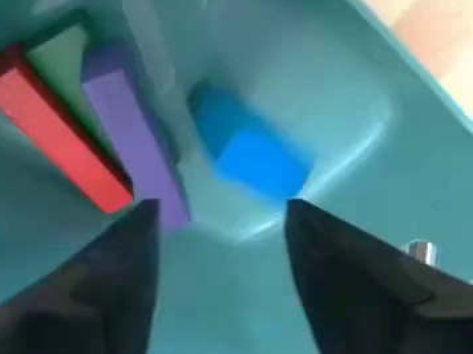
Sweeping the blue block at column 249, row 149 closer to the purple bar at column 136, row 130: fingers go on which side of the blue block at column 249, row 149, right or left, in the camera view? right
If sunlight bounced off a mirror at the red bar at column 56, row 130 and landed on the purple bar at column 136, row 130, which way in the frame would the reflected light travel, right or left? right
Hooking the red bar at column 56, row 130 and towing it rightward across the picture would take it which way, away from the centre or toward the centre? toward the centre
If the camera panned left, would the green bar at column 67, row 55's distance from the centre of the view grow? no
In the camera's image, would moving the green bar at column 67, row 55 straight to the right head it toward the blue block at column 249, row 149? yes
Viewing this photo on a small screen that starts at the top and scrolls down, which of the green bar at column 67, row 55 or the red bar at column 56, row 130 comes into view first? the green bar
